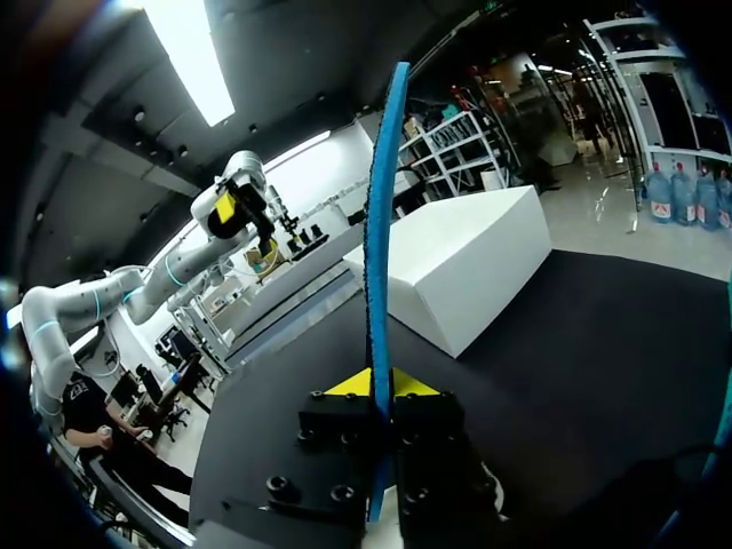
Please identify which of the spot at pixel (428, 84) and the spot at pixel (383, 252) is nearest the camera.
the spot at pixel (383, 252)
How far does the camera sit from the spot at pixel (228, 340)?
205 cm
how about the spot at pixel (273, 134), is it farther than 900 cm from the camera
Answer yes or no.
no
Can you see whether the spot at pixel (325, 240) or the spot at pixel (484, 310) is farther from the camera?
the spot at pixel (325, 240)
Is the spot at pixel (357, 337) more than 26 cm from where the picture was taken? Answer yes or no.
yes
